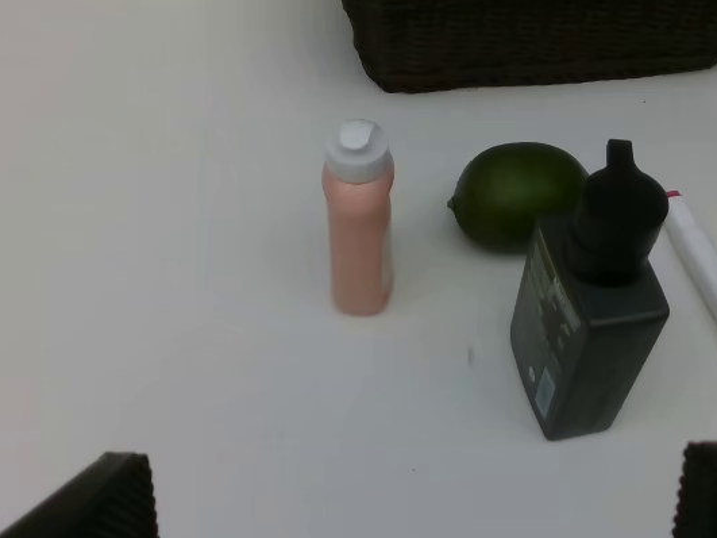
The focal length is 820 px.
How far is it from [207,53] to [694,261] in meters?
0.344

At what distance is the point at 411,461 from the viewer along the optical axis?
38.7cm

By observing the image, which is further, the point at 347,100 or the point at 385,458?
the point at 347,100

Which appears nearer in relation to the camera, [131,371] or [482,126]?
[131,371]

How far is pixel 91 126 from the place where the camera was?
526 millimetres

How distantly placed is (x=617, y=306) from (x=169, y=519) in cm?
21.6

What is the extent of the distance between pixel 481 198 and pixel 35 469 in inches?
10.04

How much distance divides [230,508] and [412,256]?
6.67 inches

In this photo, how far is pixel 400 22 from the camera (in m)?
0.482

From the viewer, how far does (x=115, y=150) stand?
0.514m

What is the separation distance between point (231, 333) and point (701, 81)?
35.5cm

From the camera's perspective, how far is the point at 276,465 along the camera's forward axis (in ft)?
1.271

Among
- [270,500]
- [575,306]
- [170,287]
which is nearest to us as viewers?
[575,306]

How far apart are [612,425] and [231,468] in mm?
183

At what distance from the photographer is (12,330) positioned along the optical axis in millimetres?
434

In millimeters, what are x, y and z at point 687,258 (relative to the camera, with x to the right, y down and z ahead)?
(181, -6, 449)

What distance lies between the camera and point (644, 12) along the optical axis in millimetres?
490

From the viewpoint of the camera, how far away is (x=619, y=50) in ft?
1.704

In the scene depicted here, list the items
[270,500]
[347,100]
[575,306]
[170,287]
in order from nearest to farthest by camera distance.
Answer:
[575,306], [270,500], [170,287], [347,100]

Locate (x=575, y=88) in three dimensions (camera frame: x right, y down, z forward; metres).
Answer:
(0.145, -0.120, 0.544)

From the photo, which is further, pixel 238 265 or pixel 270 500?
pixel 238 265

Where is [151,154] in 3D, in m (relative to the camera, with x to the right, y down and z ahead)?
(-0.127, -0.070, 0.511)

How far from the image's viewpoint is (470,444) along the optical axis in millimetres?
393
